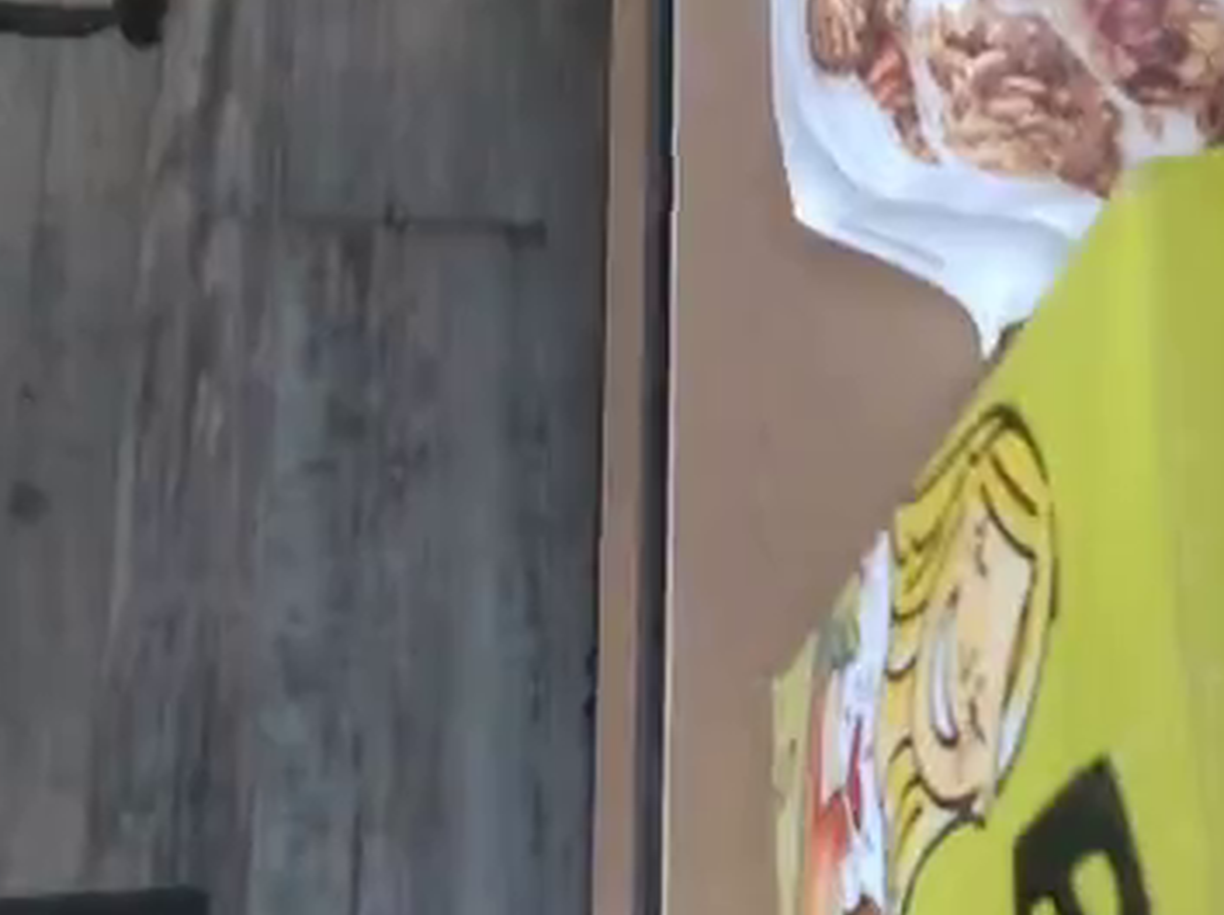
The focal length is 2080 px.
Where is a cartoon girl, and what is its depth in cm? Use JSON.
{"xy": [972, 535], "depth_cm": 18.0}
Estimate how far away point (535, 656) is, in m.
1.023
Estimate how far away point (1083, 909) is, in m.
0.145
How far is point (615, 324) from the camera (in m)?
1.008
